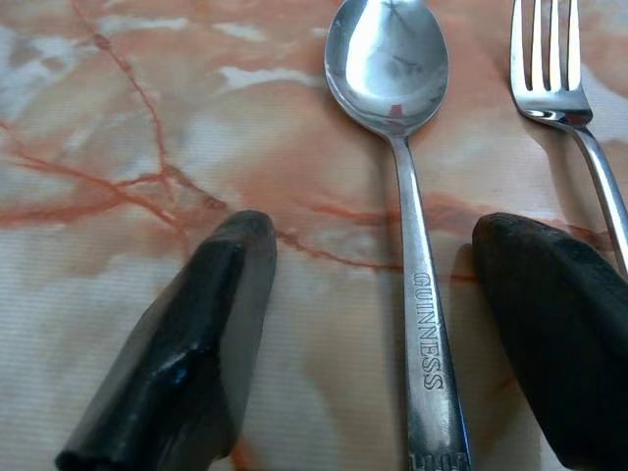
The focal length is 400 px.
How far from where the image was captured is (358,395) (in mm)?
86

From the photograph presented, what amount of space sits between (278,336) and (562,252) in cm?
6.3

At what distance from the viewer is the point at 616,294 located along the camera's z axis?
6.0cm

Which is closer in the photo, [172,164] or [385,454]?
[385,454]

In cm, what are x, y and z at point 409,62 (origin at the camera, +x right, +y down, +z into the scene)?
(3.3, -5.7, 13.3)

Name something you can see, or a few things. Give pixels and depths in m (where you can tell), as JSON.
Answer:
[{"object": "spoon", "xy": [407, 246]}, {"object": "fork", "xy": [569, 109], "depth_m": 0.124}]

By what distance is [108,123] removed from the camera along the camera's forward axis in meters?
0.134

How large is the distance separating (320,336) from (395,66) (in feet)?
0.306

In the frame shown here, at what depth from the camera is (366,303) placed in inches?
3.79

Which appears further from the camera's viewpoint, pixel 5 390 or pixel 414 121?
pixel 414 121

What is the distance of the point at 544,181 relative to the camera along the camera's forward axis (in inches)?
4.44

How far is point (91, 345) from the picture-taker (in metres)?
0.093

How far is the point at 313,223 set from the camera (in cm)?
10.9

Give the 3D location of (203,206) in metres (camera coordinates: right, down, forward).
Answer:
(-0.032, -0.007, 0.113)

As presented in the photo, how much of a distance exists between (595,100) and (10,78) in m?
0.202

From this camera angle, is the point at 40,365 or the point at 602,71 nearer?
the point at 40,365

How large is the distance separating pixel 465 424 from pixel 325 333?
0.116ft

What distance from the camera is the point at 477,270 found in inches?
3.95
